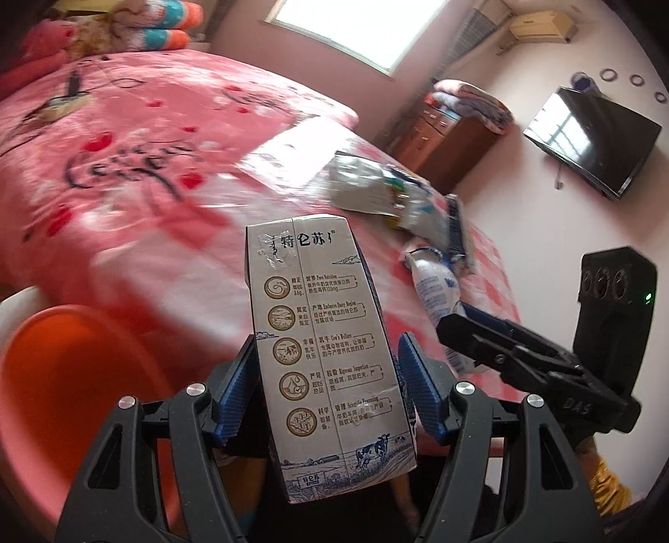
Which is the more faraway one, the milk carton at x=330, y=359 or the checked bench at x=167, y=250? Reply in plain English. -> Given the milk carton at x=330, y=359 and the checked bench at x=167, y=250, the farther one from the lens is the checked bench.
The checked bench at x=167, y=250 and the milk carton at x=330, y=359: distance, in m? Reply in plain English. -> The real-world distance between the checked bench at x=167, y=250 and the milk carton at x=330, y=359 is approximately 0.155 m.
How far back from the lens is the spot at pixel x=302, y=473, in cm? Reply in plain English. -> In camera coordinates, the spot at pixel x=302, y=473 has a depth of 7.4 cm.
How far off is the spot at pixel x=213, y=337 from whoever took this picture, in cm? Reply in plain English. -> The z-distance from the camera to the spot at pixel x=213, y=337 is 15.3 cm.
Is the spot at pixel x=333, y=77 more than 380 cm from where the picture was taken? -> No.
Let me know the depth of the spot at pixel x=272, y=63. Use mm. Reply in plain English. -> The range from the camera to the spot at pixel x=272, y=63 is 1909 mm.
